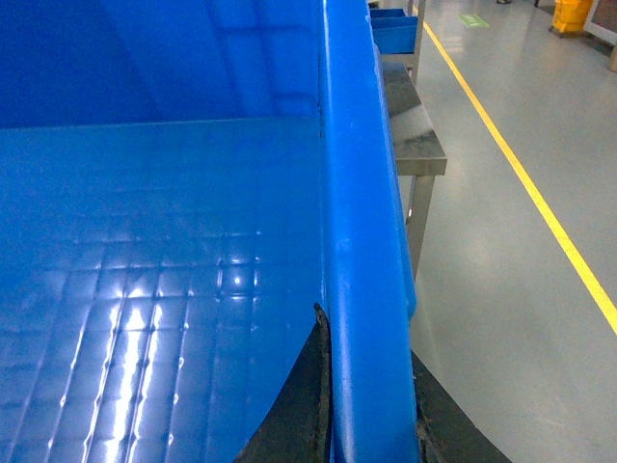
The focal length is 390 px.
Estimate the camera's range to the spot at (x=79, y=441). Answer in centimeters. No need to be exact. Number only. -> 21
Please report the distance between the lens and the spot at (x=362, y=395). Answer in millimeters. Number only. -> 70
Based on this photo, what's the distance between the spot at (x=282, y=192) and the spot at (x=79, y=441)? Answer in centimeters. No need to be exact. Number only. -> 19
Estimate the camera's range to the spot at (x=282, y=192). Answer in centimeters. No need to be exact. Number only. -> 28
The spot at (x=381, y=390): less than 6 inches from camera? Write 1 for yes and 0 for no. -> 1
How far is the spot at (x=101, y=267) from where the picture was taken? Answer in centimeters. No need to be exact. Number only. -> 26
